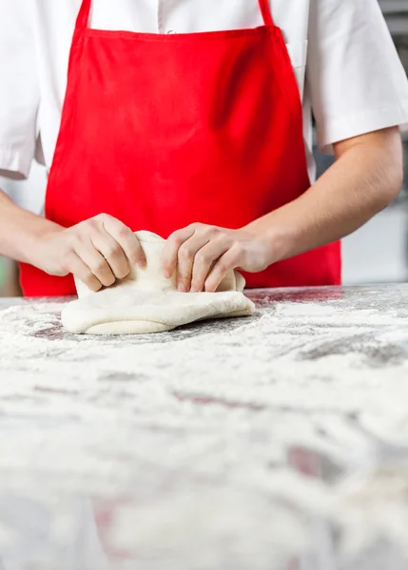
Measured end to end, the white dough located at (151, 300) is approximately 0.2 m.
